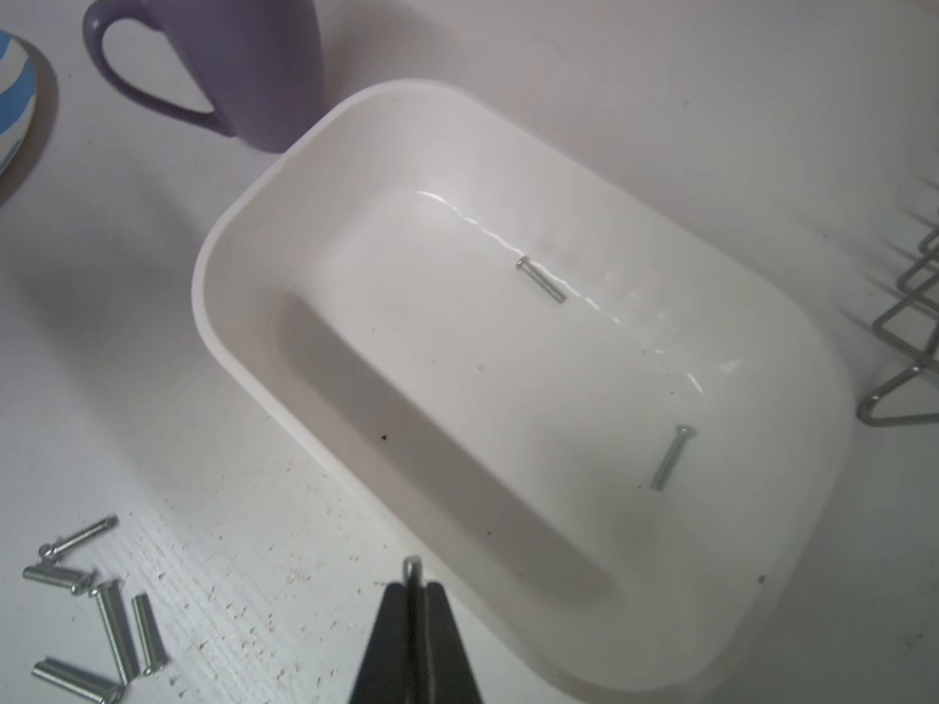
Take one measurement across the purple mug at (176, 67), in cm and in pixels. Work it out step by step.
Actual size ~ 10.8 cm
Edge pixels: (96, 67), (322, 67)
Size in pixels = 322 - 96 = 226 px
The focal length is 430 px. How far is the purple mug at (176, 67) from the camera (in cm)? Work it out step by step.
Depth = focal length * actual size / size in pixels = 430 * 10.8 / 226 = 20.5 cm
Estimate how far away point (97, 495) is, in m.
0.220
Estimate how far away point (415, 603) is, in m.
0.089
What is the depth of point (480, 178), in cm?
24.3
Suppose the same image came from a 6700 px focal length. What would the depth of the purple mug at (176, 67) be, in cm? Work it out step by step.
Depth = focal length * actual size / size in pixels = 6700 * 10.8 / 226 = 320.2 cm
